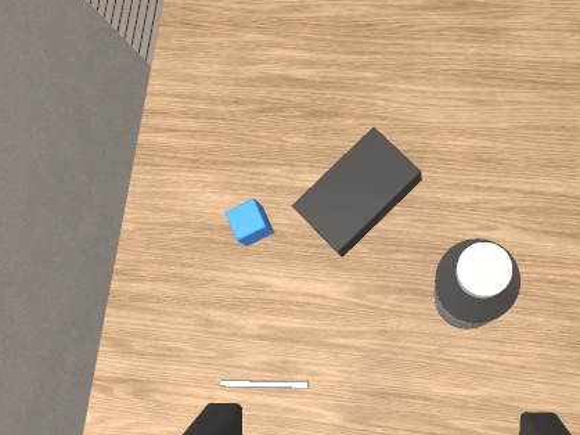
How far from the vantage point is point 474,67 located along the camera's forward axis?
477 mm

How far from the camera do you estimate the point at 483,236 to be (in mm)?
439

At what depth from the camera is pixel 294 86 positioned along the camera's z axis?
0.516 meters

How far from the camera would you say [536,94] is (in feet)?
1.498

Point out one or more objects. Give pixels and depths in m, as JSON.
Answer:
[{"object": "box", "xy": [357, 191], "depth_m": 0.450}, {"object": "block", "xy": [249, 222], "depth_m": 0.466}, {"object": "bottle", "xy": [478, 280], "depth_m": 0.286}]

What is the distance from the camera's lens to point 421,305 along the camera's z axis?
439mm

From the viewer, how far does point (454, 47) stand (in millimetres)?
486

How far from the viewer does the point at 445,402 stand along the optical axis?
1.364 feet

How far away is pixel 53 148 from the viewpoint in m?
0.890
